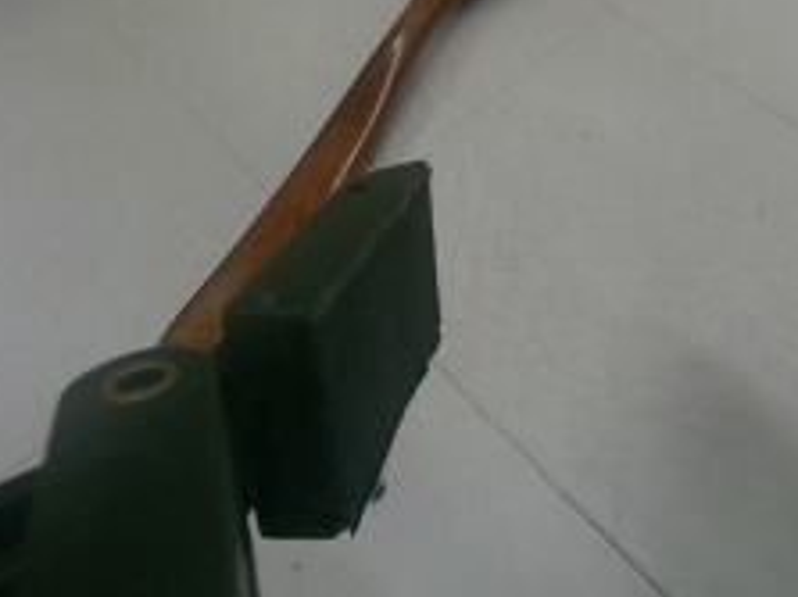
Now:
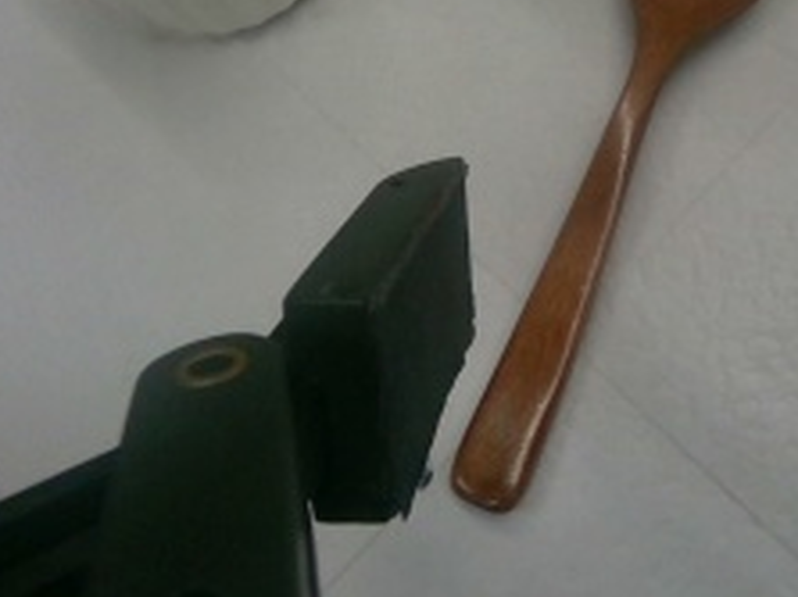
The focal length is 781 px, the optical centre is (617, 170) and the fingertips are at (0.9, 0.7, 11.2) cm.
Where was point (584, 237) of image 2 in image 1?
[343, 137]
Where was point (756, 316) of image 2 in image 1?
[515, 218]
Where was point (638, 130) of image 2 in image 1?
[416, 41]
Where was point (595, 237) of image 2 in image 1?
[354, 137]
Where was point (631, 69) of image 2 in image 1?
out of view
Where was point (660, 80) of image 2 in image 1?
[446, 0]
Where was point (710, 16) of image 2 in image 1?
out of view
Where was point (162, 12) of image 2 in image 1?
out of view
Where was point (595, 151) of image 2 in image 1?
[369, 59]
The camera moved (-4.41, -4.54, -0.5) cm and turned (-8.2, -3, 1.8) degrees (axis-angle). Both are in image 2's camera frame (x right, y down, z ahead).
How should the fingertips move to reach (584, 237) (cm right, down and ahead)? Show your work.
In image 1: (343, 137)
Lens distortion: small
With the camera's turn undone = (343, 137) rotated by (8.2, 3, -1.8) degrees = (382, 33)
Parallax in y = 33 − 237 = -204 px
Pixels from centre = 33 − 170 = -137 px
Depth = (focal length × move down − pixels from centre × move ahead) ÷ parallax = (781 × (-4.54) − (-137) × (-0.5)) ÷ (-204) = (-3545.74 − 68.5) ÷ (-204) = -3614.24 ÷ (-204) = 17.7 cm
Right of the camera = (x − centre x) × depth ÷ focal length = (584 − 617) × 17.7 ÷ 781 = -0.7 cm
Down from the camera = (y − centre y) × depth ÷ focal length = (237 − 170) × 17.7 ÷ 781 = 1.5 cm
From the fingertips = (right, down, depth) − fingertips = (-0.7, 1.5, 17.7) − (0.9, 0.7, 11.2) = (-1.6, 0.8, 6.5) cm
Between the fingers? no
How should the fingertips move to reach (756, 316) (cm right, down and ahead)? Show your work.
In image 1: (515, 218)
Lens distortion: small
With the camera's turn undone = (515, 218) rotated by (8.2, 3, -1.8) degrees = (556, 109)
Parallax in y = 109 − 316 = -207 px
Pixels from centre = 109 − 170 = -61 px
Depth = (focal length × move down − pixels from centre × move ahead) ÷ parallax = (781 × (-4.54) − (-61) × (-0.5)) ÷ (-207) = (-3545.74 − 30.5) ÷ (-207) = -3576.24 ÷ (-207) = 17.3 cm
Right of the camera = (x − centre x) × depth ÷ focal length = (756 − 617) × 17.3 ÷ 781 = 3.1 cm
Down from the camera = (y − centre y) × depth ÷ focal length = (316 − 170) × 17.3 ÷ 781 = 3.2 cm
From the fingertips = (right, down, depth) − fingertips = (3.1, 3.2, 17.3) − (0.9, 0.7, 11.2) = (2.2, 2.5, 6.1) cm
Between the fingers? no
